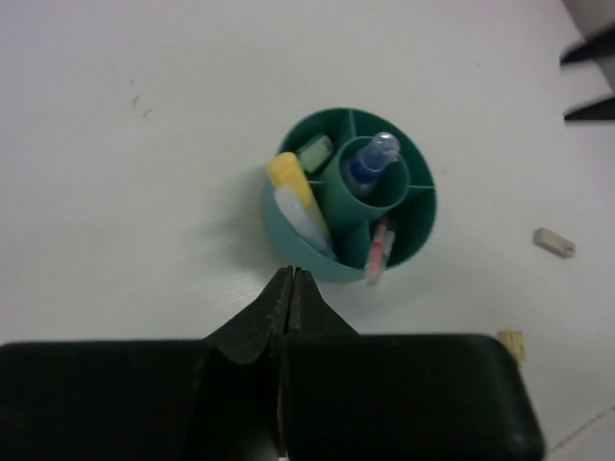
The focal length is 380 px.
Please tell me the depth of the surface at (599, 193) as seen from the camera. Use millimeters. Around 546 mm.
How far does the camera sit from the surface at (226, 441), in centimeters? Looks like 4.6 cm.
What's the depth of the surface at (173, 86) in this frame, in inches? The surface at (173, 86) sits about 15.6 in away.
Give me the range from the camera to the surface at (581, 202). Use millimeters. It's about 530 mm away.
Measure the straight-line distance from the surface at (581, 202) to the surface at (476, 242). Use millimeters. It comes to 210 mm.
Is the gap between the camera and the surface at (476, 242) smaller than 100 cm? yes
